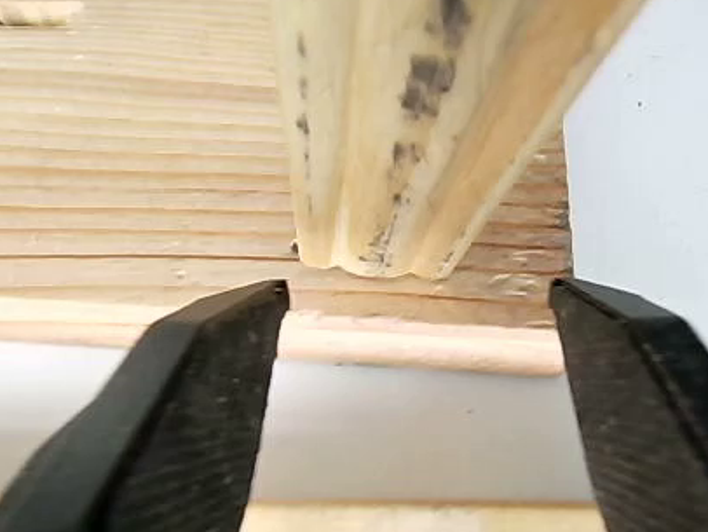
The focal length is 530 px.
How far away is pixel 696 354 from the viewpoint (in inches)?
2.49

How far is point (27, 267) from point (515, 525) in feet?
0.420

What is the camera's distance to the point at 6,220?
0.471ft

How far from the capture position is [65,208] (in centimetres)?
14.4

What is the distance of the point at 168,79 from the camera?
17.1 cm

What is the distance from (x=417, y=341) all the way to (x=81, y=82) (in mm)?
133

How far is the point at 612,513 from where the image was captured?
0.072 m

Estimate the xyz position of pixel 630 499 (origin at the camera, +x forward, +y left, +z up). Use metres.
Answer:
(0.066, -0.036, -0.030)

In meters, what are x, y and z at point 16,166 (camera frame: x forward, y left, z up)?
(0.153, 0.091, 0.027)

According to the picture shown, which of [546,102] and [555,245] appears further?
[555,245]

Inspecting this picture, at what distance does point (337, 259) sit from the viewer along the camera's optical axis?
12.1 centimetres

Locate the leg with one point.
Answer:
(424,34)

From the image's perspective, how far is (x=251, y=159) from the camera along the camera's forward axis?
0.488 feet

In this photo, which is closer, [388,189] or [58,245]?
[388,189]

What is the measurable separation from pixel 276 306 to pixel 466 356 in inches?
2.26

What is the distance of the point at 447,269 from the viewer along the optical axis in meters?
0.119

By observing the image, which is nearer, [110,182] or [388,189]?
[388,189]

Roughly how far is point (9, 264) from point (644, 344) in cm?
14.0
